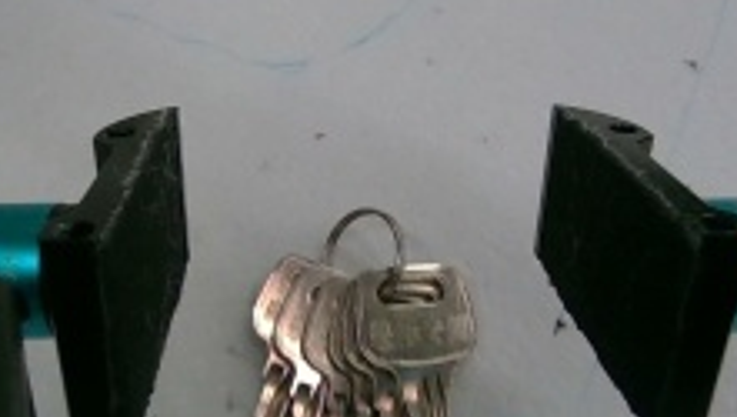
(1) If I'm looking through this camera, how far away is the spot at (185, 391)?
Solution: 138 millimeters
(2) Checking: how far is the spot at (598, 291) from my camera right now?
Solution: 99 millimeters
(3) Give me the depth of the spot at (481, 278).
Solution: 149 millimeters
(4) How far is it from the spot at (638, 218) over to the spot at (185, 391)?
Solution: 90 millimeters
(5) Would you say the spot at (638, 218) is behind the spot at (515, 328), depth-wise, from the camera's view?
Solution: no
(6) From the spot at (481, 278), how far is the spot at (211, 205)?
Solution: 59 millimeters
